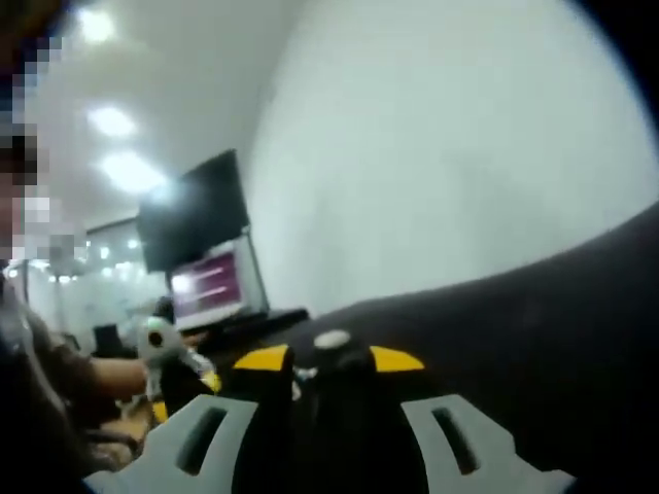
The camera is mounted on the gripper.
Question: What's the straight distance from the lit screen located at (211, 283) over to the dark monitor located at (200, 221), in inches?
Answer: 9.9

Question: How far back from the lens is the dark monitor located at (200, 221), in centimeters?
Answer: 75.7

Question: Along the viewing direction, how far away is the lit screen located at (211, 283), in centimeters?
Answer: 77.8

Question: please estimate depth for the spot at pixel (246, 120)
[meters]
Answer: 1.677

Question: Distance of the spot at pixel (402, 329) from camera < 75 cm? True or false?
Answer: true

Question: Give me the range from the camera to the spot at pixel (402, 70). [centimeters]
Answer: 47.1

